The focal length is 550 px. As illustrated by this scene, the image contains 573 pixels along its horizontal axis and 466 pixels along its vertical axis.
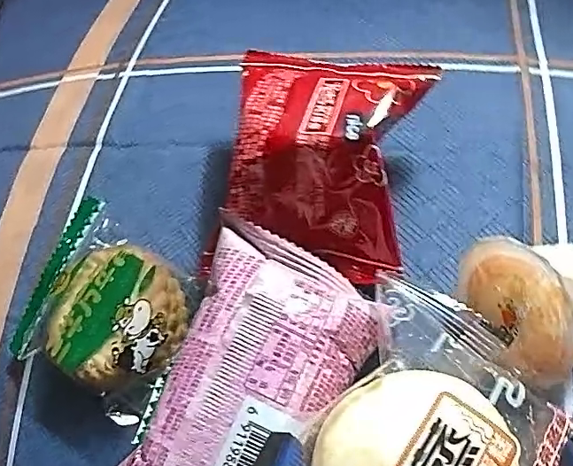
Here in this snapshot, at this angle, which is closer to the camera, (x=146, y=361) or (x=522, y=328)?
(x=522, y=328)

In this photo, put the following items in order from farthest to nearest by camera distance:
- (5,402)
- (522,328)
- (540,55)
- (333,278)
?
(540,55)
(5,402)
(333,278)
(522,328)

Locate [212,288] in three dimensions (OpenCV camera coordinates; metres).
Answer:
(-0.022, 0.016, 0.162)

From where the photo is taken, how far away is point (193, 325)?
0.156 m

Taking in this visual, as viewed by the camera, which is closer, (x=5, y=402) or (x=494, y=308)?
(x=494, y=308)

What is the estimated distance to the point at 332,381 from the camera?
0.147 meters

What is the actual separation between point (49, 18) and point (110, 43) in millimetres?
80

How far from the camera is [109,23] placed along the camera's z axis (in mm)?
299

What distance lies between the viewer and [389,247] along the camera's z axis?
174 millimetres

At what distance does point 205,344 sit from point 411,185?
99 mm

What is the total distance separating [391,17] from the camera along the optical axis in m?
0.253

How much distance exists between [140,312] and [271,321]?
53 millimetres

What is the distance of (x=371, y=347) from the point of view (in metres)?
0.160

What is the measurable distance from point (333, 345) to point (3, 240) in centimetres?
17.3

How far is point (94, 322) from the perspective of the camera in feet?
0.584

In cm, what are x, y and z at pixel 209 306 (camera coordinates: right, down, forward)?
(-2.3, 2.1, 15.7)

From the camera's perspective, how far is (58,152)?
251 millimetres

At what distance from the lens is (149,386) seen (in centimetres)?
17.0

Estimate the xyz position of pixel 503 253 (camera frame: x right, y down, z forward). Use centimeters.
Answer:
(6.3, 0.5, 15.1)

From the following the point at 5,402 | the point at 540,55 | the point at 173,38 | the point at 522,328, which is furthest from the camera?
the point at 173,38

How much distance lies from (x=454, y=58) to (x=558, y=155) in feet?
0.224

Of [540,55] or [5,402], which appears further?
[540,55]

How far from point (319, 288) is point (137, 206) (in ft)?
0.331
